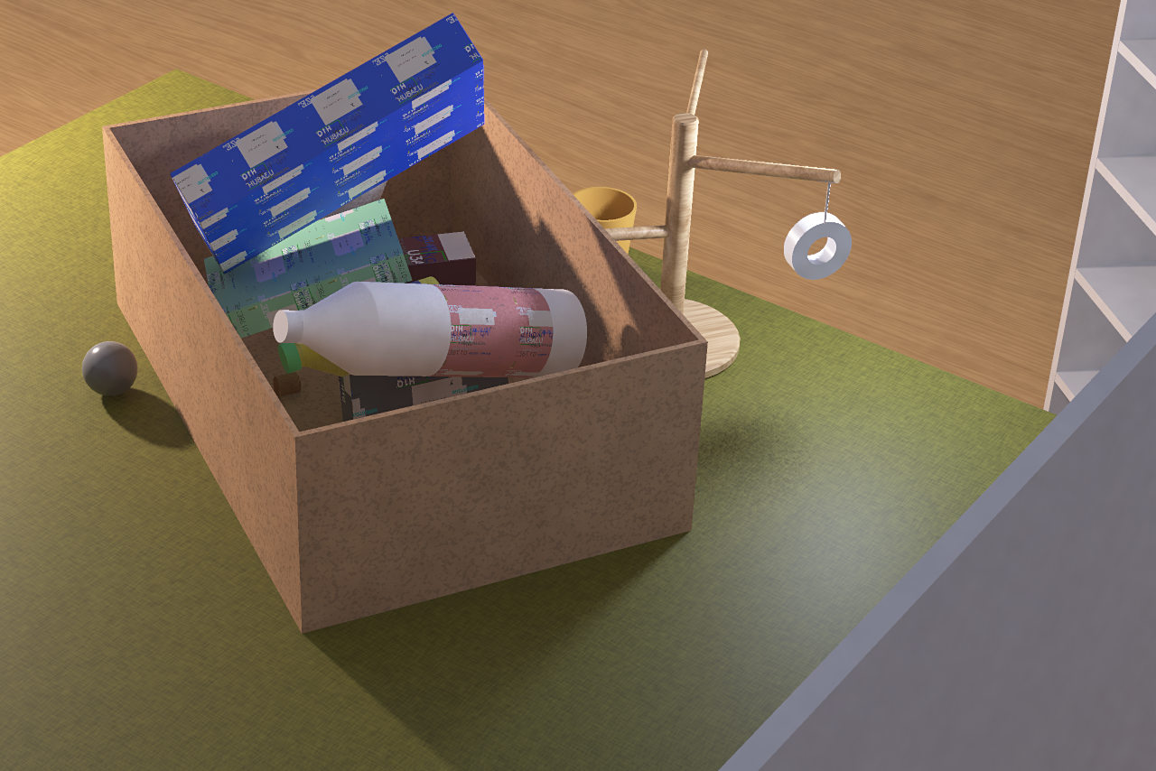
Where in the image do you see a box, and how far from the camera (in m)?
(335, 143), 2.141 m

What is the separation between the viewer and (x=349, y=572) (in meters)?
2.080

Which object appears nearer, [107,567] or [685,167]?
[107,567]

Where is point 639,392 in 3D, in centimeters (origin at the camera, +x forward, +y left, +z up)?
(211.7, -5.7, -0.6)

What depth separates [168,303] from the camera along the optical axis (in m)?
2.305

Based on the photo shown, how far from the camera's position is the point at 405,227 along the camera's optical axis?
264.2cm

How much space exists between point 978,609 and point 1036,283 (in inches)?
88.92

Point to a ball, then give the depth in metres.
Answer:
(109,368), 2.354 metres

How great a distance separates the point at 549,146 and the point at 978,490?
2.050m

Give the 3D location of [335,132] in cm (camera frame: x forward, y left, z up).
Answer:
(214.3, 22.5, 23.5)

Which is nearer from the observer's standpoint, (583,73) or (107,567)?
(107,567)

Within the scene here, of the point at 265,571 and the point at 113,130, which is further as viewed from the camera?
the point at 113,130

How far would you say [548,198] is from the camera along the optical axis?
2.380 meters

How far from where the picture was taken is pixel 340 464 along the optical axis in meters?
2.009

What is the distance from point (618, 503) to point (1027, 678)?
44.5cm

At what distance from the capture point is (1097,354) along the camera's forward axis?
3342 millimetres

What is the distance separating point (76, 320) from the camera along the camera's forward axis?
8.218ft

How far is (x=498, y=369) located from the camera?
87.35 inches

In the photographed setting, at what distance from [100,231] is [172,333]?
39.5 centimetres
